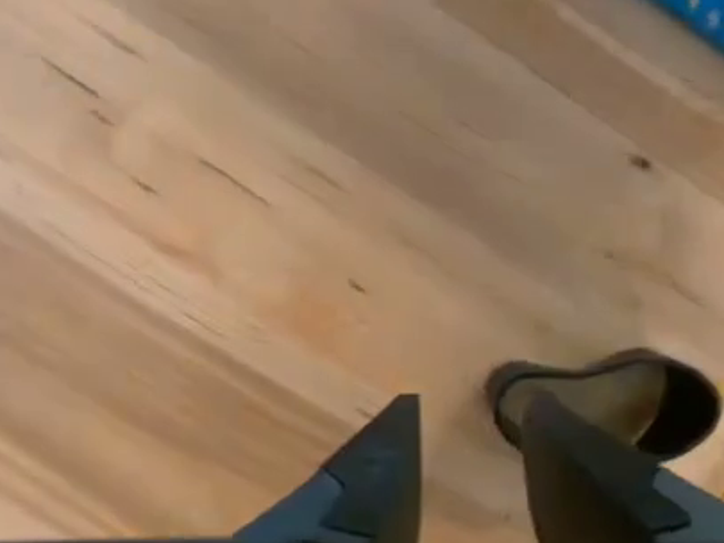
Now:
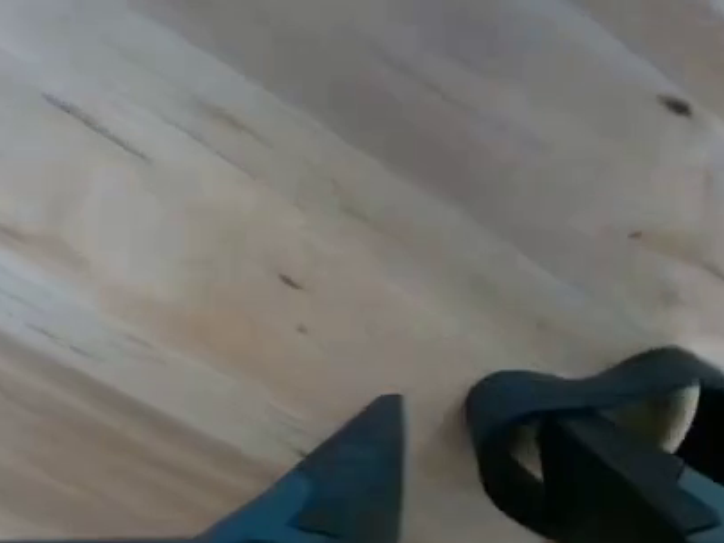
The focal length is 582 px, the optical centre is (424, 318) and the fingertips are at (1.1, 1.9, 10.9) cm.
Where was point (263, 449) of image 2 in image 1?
[344, 413]
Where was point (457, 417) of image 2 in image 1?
[481, 391]
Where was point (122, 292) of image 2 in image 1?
[246, 292]
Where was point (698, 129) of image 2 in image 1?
[657, 179]
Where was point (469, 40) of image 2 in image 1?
[483, 115]
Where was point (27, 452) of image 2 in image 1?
[185, 406]
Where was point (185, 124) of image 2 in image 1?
[292, 179]
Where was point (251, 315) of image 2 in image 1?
[333, 312]
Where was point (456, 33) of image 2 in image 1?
[474, 111]
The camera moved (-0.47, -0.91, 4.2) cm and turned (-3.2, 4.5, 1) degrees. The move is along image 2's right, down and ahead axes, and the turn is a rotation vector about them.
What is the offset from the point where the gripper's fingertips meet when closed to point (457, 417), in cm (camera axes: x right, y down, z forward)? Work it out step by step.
In image 1: (481, 391)
Lens distortion: small
Without the rotation = (481, 391) rotated by (3.2, -4.5, -1) degrees = (436, 357)
Shift in y = 357 - 417 = -60 px
Pixels from centre = 357 - 318 = 39 px
Depth = (focal length * move down - pixels from centre * move ahead) / shift = (582 * (-0.91) - 39 * 4.2) / (-60) = (-529.62 - 163.8) / (-60) = -693.42 / (-60) = 11.6 cm
Right of the camera = (x - centre x) * depth / focal length = (457 - 424) * 11.6 / 582 = 0.7 cm
Down from the camera = (y - centre y) * depth / focal length = (417 - 318) * 11.6 / 582 = 2.0 cm
From the fingertips = (right, down, depth) - fingertips = (0.7, 2.0, 11.6) - (1.1, 1.9, 10.9) = (-0.4, 0.1, 0.7) cm
Is that point where the fingertips would close? maybe
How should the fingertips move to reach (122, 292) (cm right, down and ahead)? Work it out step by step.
In image 1: (246, 292)
Lens distortion: small
Without the rotation = (246, 292) rotated by (3.2, -4.5, -1) degrees = (193, 262)
Shift in x = 193 - 122 = 71 px
Pixels from centre = 193 - 424 = -231 px
Depth = (focal length * move right - pixels from centre * move ahead) / shift = (582 * (-0.47) - (-231) * 4.2) / 71 = (-273.54 - (-970.2)) / 71 = 696.66 / 71 = 9.8 cm
Right of the camera = (x - centre x) * depth / focal length = (122 - 424) * 9.8 / 582 = -5.1 cm
Down from the camera = (y - centre y) * depth / focal length = (292 - 318) * 9.8 / 582 = -0.4 cm
From the fingertips = (right, down, depth) - fingertips = (-5.1, -0.4, 9.8) - (1.1, 1.9, 10.9) = (-6.2, -2.3, -1.1) cm
Is that point where the fingertips would close? no
